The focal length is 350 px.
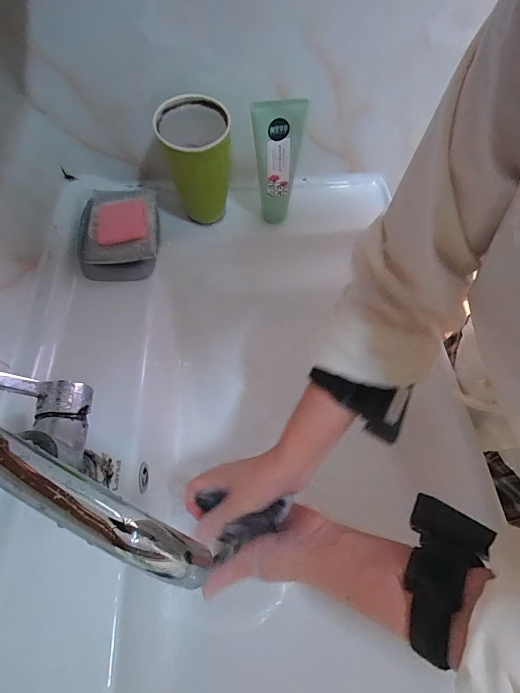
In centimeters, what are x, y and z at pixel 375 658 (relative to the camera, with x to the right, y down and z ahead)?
(11.6, 31.4, 35.5)

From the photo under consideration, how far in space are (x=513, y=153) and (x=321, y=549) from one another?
0.291m

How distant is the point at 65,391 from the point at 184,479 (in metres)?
0.223

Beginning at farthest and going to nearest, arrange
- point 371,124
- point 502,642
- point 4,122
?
point 371,124 → point 4,122 → point 502,642

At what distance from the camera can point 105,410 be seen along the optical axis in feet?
1.474

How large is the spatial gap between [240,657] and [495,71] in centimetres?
50.3

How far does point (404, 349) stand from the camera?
302mm

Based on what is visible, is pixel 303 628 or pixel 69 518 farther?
pixel 303 628

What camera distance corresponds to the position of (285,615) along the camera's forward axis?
1.266ft

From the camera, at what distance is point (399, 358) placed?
302mm

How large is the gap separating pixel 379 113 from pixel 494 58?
300 millimetres

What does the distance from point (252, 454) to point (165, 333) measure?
0.675ft

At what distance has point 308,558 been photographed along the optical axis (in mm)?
279

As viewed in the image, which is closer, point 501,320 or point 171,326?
point 501,320

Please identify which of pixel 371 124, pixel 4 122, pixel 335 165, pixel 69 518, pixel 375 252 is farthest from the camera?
pixel 335 165

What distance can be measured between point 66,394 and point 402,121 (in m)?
0.503

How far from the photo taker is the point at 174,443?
479 mm

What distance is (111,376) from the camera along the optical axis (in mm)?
457

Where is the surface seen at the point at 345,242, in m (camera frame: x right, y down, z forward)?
(0.120, -0.146, 0.499)

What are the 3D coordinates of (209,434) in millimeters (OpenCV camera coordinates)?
(-71, 124, 495)

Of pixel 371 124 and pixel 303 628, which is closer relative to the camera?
pixel 303 628

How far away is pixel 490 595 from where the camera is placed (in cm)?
20.7

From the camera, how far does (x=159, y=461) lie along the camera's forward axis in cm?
46.6
